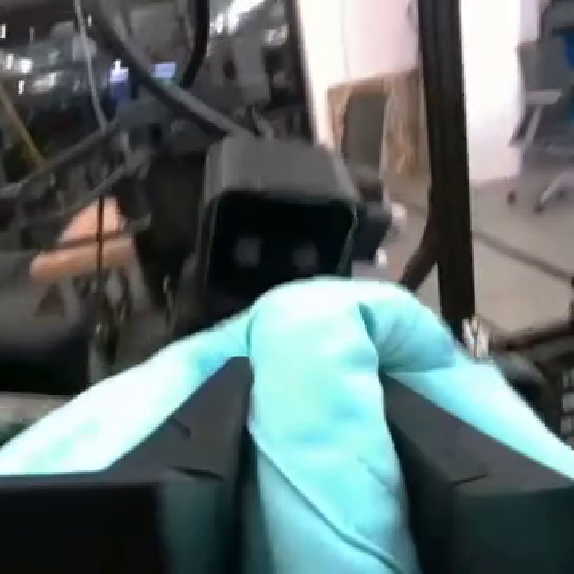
Operator question: how far should I jog the arm left/right and up/down to center on the blue cloth @ (x=327, y=332)?

0.001 m to the right; 0.021 m up

